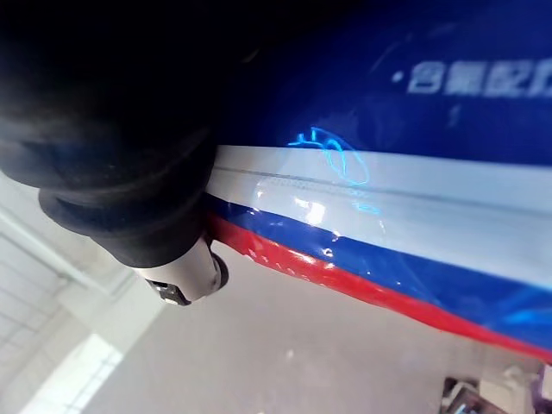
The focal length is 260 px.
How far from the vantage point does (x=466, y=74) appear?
0.126 ft

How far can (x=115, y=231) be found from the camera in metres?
0.066

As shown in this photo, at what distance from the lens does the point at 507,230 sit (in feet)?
0.123

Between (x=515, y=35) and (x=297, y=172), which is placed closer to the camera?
(x=515, y=35)

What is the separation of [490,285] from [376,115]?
0.033m

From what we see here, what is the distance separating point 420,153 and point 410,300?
0.091 feet

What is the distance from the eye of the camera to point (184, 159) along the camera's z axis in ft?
0.206

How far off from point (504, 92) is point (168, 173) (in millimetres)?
63

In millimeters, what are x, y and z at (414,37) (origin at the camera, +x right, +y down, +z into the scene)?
(23, -28, 41)

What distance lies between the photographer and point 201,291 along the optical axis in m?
0.121

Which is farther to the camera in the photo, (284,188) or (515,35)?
(284,188)

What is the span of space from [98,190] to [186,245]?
40mm

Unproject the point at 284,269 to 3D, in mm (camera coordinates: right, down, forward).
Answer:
(5, 17, 81)

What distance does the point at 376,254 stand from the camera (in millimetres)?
50

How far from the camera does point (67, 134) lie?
4.7cm

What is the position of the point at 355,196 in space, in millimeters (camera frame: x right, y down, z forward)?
(17, -4, 50)

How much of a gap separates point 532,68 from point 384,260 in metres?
0.035

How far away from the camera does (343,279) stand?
59 mm

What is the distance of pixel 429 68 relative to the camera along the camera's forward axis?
0.041 metres
